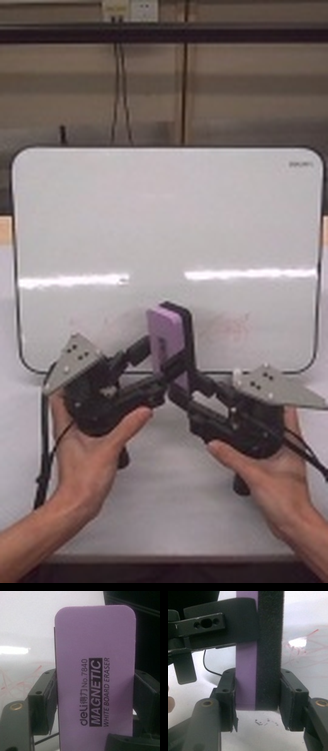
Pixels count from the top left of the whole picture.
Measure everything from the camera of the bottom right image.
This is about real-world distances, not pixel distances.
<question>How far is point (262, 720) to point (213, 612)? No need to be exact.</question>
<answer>Around 6 inches</answer>
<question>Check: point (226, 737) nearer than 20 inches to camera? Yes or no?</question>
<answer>Yes</answer>
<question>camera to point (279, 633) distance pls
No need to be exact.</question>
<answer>Around 3 inches</answer>
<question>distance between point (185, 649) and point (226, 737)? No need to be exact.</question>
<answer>Around 5 inches</answer>
